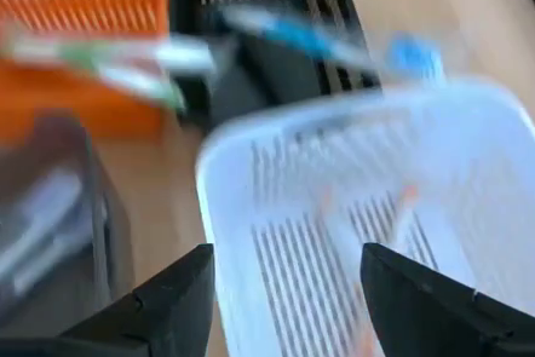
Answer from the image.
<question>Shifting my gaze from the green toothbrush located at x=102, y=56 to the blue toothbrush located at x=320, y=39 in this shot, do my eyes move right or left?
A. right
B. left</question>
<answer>A</answer>
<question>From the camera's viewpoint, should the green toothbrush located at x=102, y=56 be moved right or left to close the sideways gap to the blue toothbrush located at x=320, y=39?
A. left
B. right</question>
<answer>B</answer>
